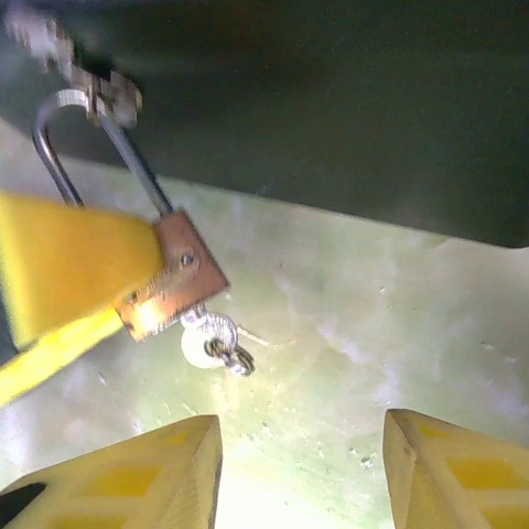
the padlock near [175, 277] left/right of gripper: left
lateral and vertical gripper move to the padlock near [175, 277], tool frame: left 3.3 cm / up 2.2 cm
